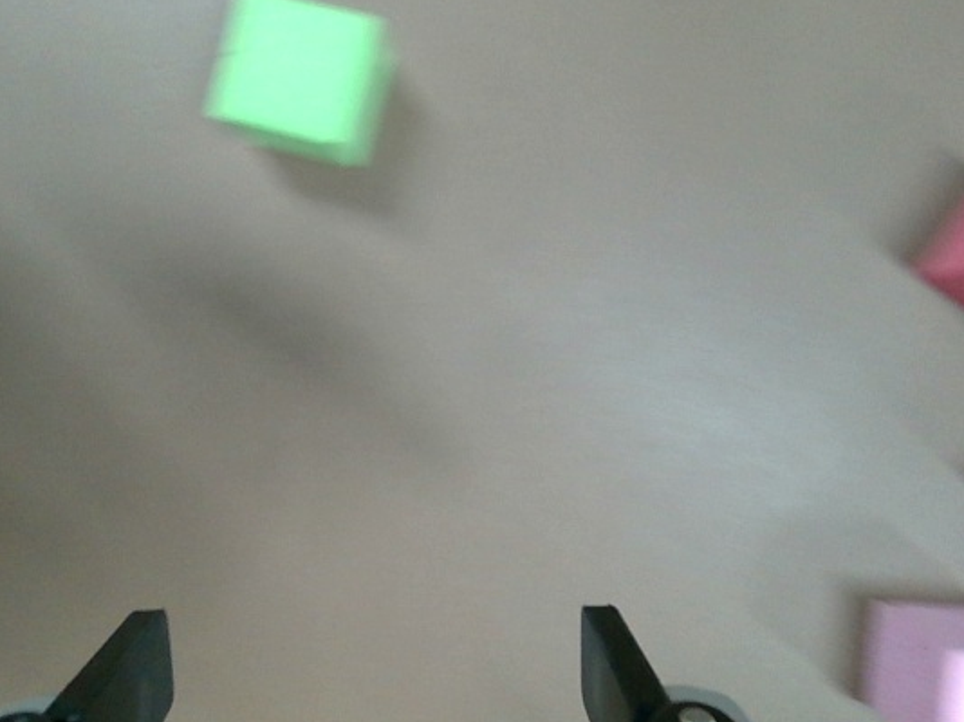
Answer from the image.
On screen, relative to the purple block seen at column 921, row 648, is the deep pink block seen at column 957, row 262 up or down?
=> up
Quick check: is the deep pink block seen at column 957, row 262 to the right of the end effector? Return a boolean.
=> True
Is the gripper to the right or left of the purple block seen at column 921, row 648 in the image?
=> left
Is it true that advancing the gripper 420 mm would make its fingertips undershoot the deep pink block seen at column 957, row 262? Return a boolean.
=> False
